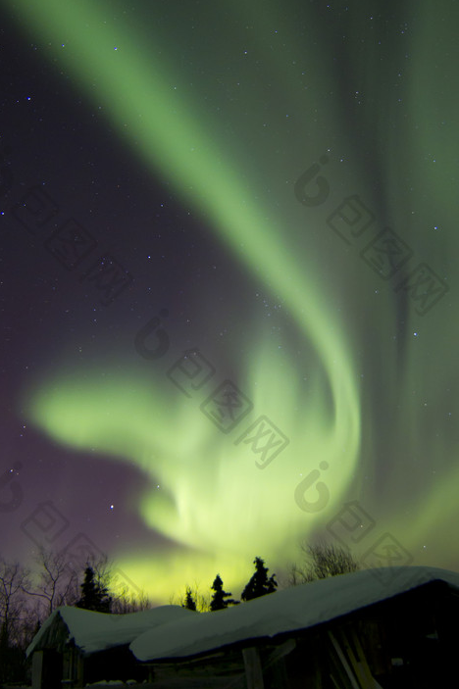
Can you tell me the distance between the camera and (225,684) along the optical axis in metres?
5.94

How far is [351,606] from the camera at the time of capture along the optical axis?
1054cm

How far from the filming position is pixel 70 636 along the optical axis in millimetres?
22989

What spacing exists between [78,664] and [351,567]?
4479cm

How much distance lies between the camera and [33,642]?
2599 cm

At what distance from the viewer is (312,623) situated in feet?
32.4

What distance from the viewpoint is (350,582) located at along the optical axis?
1177 centimetres

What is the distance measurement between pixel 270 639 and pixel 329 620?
1.48 m

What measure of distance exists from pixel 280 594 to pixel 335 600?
117 inches

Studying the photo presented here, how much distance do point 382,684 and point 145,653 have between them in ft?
19.4

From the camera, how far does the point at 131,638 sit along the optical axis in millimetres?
21946

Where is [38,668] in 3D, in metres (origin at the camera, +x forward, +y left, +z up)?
(25.16, 9.77, -17.08)

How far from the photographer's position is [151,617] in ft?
77.2

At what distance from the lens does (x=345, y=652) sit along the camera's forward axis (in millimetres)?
11468

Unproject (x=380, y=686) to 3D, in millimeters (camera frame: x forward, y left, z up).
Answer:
(11251, -3334, -7828)

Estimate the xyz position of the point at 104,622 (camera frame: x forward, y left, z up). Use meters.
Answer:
(23.65, 5.95, -13.66)

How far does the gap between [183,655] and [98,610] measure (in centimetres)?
3643
